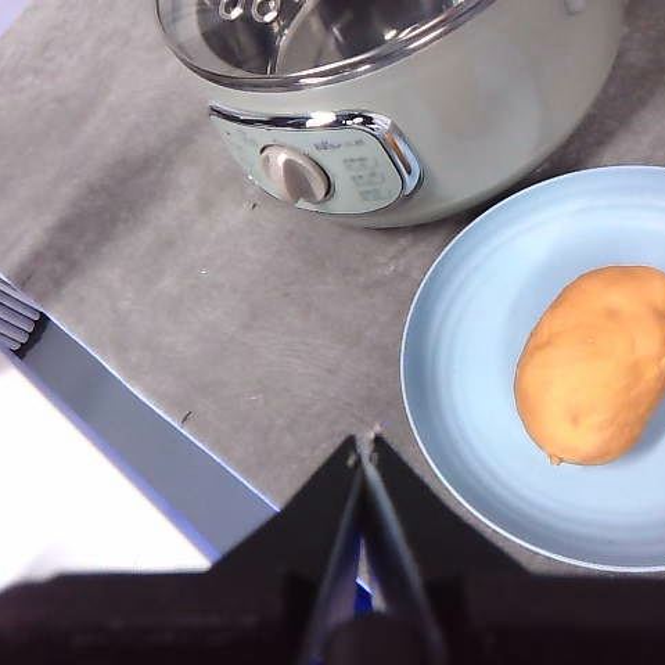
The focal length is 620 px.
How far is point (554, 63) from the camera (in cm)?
30.2
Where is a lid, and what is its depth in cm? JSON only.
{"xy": [247, 45], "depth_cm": 36.2}
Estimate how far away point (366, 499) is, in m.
0.112
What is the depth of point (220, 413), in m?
0.388
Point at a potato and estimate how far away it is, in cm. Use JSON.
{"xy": [595, 370], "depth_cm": 25.6}
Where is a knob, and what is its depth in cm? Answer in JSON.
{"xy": [295, 176], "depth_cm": 32.1}
